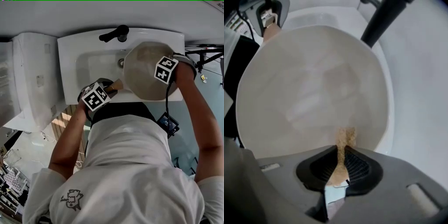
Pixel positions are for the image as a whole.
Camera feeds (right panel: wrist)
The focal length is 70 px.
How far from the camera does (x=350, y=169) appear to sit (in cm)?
7.8

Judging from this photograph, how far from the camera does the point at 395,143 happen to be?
143 millimetres

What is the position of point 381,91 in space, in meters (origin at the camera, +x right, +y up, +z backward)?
(0.115, 0.053, -0.142)

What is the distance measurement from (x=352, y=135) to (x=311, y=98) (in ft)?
0.402

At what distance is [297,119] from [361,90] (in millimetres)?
169

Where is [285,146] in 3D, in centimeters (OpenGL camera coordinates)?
(-13.3, -8.8, -14.0)

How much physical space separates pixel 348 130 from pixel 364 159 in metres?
0.060

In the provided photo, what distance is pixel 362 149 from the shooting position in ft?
0.289

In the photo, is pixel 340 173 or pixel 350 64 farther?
pixel 350 64

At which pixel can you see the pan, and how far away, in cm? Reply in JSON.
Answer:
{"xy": [311, 87], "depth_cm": 15.2}

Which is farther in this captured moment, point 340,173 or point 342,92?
point 342,92

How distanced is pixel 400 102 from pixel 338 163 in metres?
0.205

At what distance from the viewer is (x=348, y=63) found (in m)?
0.137

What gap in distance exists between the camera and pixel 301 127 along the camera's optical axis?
15.1 centimetres

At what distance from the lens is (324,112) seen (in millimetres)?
156

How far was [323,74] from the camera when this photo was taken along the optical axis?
0.147m

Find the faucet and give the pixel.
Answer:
(381, 19)

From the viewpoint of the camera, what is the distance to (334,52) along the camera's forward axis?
13.0cm
